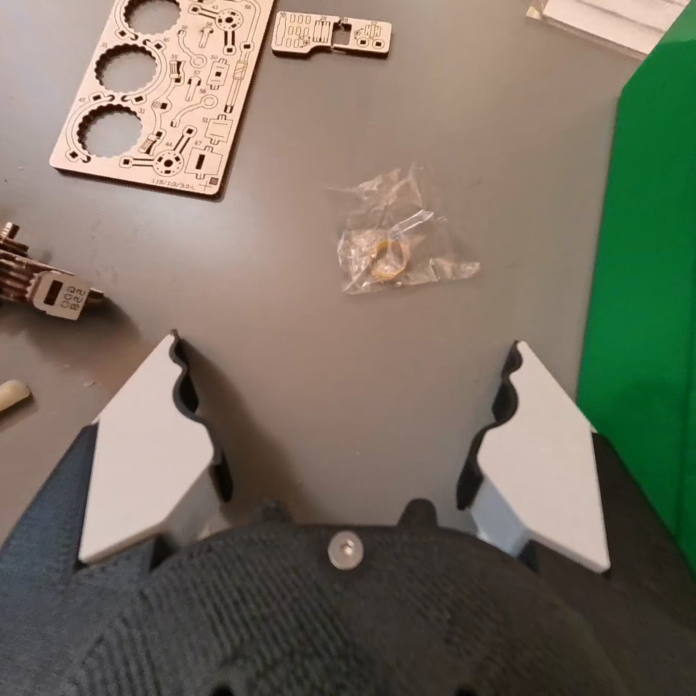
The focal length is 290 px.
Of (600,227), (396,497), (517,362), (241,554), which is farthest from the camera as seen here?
(600,227)

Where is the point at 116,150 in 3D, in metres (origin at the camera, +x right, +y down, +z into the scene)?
(-0.125, -0.107, 0.158)

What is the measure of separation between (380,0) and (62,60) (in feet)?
0.624

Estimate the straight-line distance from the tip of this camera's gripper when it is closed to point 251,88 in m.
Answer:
0.145

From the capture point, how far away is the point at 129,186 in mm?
155

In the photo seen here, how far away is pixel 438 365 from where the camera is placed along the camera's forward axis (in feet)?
0.459

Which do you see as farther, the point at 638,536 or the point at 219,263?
the point at 219,263

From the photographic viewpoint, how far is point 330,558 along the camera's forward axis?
4.9cm

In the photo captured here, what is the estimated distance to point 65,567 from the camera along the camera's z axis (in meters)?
0.051

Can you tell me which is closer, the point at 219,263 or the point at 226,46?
the point at 219,263

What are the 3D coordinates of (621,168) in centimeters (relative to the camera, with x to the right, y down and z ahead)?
(13.8, -9.0, 14.7)

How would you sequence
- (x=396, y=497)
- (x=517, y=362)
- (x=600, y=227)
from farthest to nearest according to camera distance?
1. (x=600, y=227)
2. (x=396, y=497)
3. (x=517, y=362)

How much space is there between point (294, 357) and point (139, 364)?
0.073 metres

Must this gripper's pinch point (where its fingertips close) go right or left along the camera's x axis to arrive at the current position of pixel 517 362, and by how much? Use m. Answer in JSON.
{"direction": "right", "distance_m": 0.063}

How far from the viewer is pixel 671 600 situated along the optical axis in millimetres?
47

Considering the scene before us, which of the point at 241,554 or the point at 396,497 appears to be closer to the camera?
the point at 241,554

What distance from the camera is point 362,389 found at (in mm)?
137

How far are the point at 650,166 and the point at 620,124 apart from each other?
5.4cm

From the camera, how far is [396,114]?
0.165 metres

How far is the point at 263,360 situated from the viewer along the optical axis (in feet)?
0.457

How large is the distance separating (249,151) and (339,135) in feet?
0.165

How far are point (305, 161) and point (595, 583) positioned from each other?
190mm

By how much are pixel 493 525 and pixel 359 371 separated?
0.084 metres

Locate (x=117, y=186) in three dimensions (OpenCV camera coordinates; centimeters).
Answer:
(-12.2, -8.5, 15.4)

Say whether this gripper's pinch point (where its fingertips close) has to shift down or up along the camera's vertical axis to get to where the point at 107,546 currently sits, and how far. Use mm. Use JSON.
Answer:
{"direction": "down", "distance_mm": 51}

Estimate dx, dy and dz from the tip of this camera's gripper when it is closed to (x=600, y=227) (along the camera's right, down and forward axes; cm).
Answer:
(13.2, -4.9, 0.1)

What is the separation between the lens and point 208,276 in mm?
147
